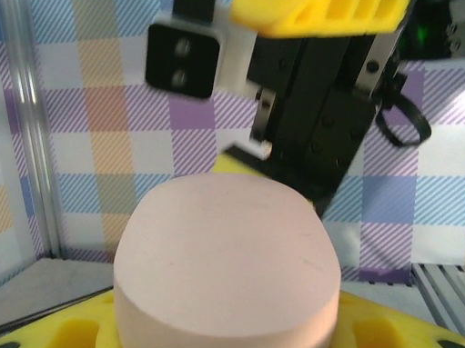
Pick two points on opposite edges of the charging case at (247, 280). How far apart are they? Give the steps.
Actual size ≈ 3.6 cm
Edges: (114, 280), (340, 280)
Apparent size = 340 - 114 = 226 px
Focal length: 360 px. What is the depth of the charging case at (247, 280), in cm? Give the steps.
Depth = focal length · actual size / apparent size = 360 · 3.6 / 226 = 5.7 cm
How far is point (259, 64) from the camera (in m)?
0.181
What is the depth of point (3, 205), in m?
0.682
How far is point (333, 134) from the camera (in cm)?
17.5
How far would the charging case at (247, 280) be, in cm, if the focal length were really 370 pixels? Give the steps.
Depth = focal length · actual size / apparent size = 370 · 3.6 / 226 = 5.9 cm
